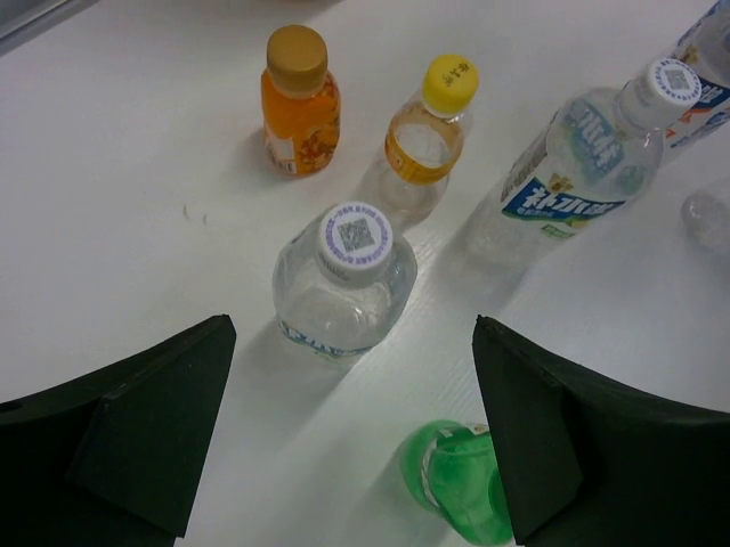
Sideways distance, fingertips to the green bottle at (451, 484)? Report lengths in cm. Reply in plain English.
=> Roughly 4.9cm to the right for the green bottle at (451, 484).
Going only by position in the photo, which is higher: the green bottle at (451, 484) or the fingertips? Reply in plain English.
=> In the photo, the fingertips appear higher than the green bottle at (451, 484).
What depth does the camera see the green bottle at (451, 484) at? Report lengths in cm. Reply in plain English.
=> The green bottle at (451, 484) sits about 22.8cm away.
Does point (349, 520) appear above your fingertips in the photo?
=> No.
